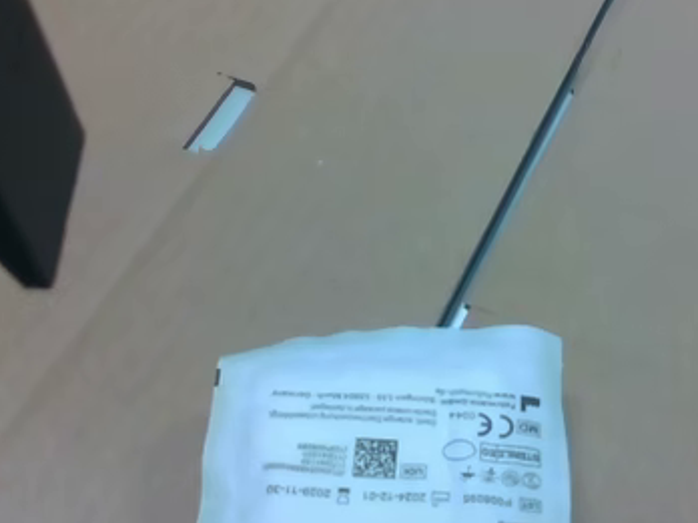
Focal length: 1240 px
Query: Depth of the surface at (207,35) from the viewer (millimetres)?
Result: 361
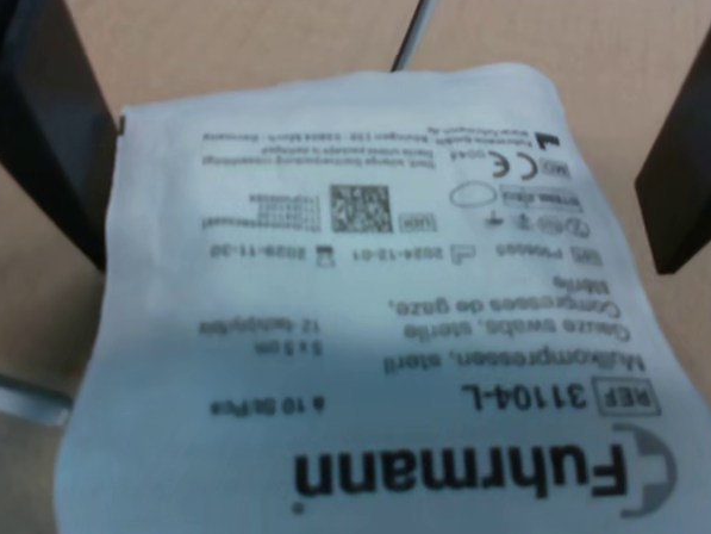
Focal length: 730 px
Query: Depth of the cotton packet located at (370,337) from the viewer (millimetres)?
Result: 86
